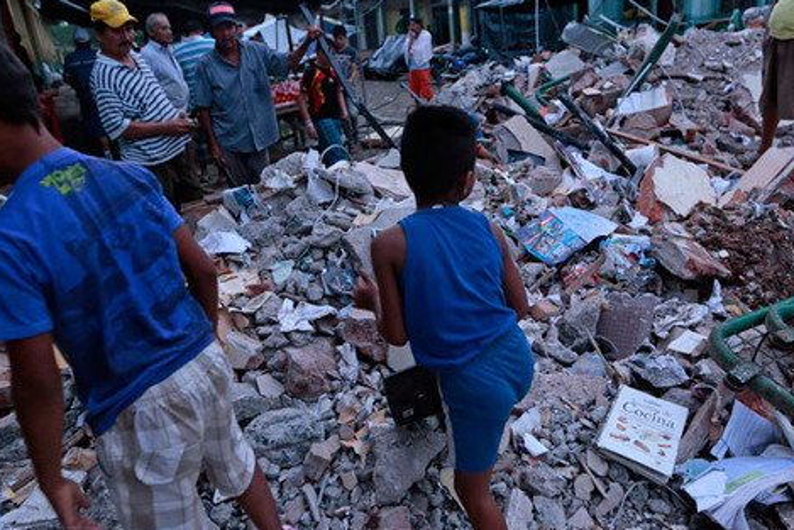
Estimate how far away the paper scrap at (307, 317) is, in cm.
294.7
